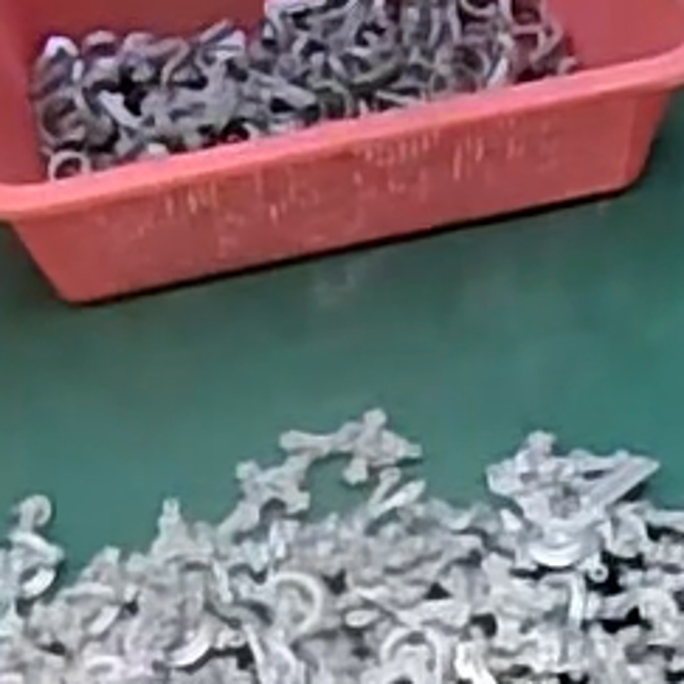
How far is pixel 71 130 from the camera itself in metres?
0.750

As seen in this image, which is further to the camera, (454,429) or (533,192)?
(533,192)

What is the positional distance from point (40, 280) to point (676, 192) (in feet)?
0.854

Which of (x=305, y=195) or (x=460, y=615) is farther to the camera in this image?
(x=305, y=195)

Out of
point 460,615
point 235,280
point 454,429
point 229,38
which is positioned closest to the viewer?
point 460,615

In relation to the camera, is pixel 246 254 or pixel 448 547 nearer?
pixel 448 547

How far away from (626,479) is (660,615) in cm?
7.2

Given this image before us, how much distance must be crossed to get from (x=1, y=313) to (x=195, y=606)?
0.657ft

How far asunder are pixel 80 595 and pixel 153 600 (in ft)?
0.107

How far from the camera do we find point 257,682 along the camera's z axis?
50.9 centimetres

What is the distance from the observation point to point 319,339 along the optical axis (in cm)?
65.4

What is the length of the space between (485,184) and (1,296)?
0.662ft

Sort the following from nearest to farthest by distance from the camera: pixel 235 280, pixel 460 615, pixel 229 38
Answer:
pixel 460 615, pixel 235 280, pixel 229 38

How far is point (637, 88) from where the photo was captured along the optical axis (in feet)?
2.196

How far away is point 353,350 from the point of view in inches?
25.50

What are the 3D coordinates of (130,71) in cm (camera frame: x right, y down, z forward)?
(-9.4, -12.0, 76.5)

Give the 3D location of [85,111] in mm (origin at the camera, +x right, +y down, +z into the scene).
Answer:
(-113, -101, 752)

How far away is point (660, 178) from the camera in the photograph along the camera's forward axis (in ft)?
2.302

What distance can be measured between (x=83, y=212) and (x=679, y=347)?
23.5 cm

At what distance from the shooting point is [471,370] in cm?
63.5

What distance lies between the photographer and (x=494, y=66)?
755 mm

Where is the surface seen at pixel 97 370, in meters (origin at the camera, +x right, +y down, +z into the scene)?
(-0.095, 0.011, 0.654)

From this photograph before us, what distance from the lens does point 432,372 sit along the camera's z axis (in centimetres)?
63.6
